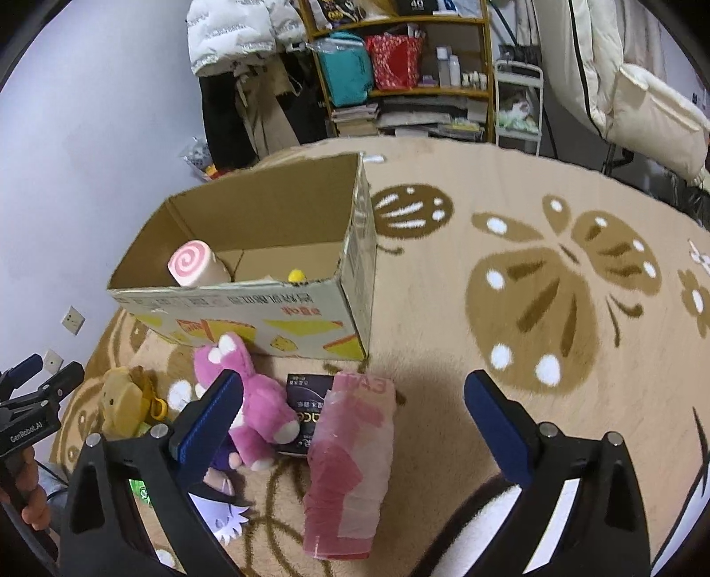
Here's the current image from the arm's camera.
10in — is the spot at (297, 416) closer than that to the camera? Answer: Yep
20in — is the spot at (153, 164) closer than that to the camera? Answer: Nope
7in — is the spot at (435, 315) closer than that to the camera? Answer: Nope
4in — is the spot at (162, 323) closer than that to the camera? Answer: Nope
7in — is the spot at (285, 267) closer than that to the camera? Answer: Nope
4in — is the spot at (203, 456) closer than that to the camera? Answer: Yep
